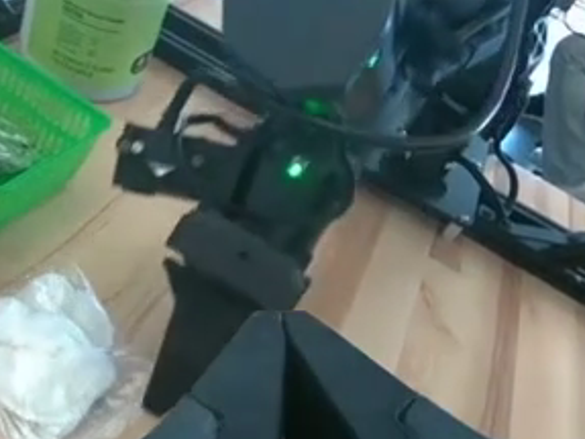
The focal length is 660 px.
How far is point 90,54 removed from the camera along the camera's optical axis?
1.653 ft

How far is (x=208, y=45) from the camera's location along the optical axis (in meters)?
0.652

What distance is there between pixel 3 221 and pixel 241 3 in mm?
223

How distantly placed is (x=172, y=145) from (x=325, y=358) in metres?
0.244

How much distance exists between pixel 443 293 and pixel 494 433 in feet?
0.406

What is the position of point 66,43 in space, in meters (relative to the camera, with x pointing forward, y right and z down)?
(0.497, -0.175, -0.135)

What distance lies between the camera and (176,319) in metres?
0.305

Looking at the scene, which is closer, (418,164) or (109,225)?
(109,225)

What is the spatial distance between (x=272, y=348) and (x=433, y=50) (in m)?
0.259

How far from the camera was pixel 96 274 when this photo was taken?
16.07 inches

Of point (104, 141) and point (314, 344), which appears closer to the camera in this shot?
point (314, 344)

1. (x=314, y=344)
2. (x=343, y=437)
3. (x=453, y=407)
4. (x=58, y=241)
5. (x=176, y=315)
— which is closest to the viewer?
(x=343, y=437)

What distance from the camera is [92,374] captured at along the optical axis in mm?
333

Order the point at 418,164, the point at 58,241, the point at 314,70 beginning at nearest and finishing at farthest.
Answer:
the point at 314,70
the point at 58,241
the point at 418,164

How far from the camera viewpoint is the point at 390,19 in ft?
0.826

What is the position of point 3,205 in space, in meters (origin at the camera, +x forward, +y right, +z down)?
(0.367, -0.167, -0.008)

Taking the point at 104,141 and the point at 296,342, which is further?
the point at 104,141

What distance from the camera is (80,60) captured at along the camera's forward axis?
0.505 meters

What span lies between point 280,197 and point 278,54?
8.2 cm

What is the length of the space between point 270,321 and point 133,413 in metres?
0.278

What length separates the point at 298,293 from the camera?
0.261m

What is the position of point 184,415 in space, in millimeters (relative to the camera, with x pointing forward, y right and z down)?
(68, -11, 20)

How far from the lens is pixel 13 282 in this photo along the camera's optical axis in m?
0.378
